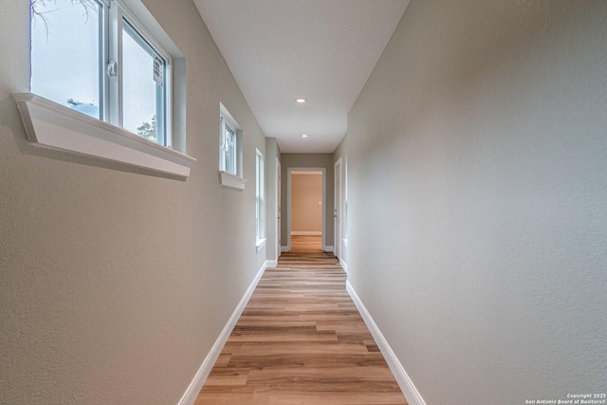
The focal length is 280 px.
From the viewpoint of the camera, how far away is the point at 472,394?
1079 millimetres

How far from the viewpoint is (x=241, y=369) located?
2.06 m

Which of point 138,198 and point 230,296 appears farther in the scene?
point 230,296

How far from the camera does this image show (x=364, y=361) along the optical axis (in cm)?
216

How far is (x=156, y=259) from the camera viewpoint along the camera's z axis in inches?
49.7

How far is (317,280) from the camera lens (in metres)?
4.48

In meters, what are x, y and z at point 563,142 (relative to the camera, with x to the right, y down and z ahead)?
(0.65, -0.15, 0.71)

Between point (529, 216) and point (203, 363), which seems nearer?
point (529, 216)

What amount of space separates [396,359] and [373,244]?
0.95m

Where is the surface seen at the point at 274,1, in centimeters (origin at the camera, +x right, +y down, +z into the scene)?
(-17, -120, 170)

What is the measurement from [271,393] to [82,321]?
1377 mm

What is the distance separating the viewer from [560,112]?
719mm

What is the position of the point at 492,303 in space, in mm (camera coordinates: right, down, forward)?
(645, 343, 969)

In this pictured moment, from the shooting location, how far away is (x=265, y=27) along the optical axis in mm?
1970

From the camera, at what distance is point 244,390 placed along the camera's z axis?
1842 mm

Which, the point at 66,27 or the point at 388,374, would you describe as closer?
the point at 66,27

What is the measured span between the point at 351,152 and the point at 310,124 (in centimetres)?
106

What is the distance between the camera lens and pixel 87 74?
98 cm

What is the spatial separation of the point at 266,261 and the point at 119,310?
4366 mm

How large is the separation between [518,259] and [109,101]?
152 centimetres

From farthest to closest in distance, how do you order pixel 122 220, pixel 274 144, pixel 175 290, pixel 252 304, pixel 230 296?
1. pixel 274 144
2. pixel 252 304
3. pixel 230 296
4. pixel 175 290
5. pixel 122 220

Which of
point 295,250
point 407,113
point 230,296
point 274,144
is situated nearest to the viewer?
point 407,113

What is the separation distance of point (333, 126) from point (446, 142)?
135 inches
